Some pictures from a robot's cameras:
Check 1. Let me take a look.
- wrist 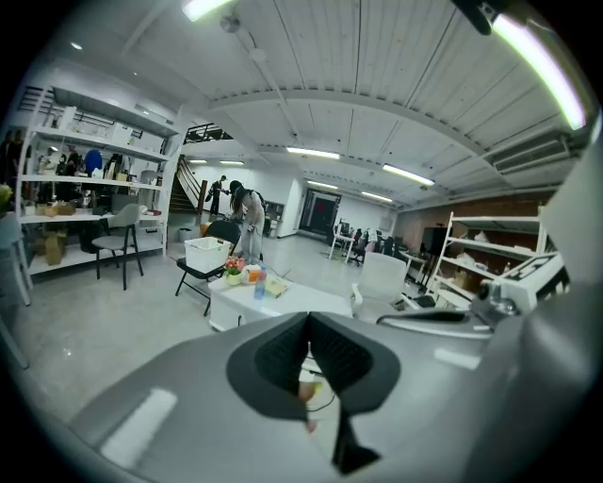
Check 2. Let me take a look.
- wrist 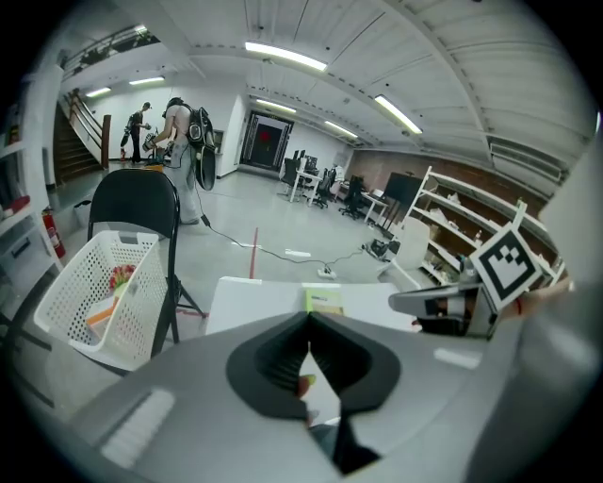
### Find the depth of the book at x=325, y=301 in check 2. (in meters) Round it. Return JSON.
{"answer_m": 0.5}

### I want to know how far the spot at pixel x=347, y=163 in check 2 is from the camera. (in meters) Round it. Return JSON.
{"answer_m": 5.4}

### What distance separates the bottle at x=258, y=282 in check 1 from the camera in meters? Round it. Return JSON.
{"answer_m": 0.9}

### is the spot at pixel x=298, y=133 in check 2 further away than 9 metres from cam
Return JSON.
{"answer": false}

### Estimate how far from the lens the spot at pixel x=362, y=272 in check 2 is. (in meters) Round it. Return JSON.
{"answer_m": 1.7}

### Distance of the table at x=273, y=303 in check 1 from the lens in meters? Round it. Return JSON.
{"answer_m": 0.9}

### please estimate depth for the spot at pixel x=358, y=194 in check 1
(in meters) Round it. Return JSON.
{"answer_m": 5.0}

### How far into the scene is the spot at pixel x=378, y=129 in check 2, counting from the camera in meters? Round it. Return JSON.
{"answer_m": 3.4}

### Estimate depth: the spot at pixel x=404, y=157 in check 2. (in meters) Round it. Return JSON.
{"answer_m": 3.5}

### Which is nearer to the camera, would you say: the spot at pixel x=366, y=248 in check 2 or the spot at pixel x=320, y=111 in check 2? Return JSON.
{"answer": "spot at pixel x=366, y=248 in check 2"}

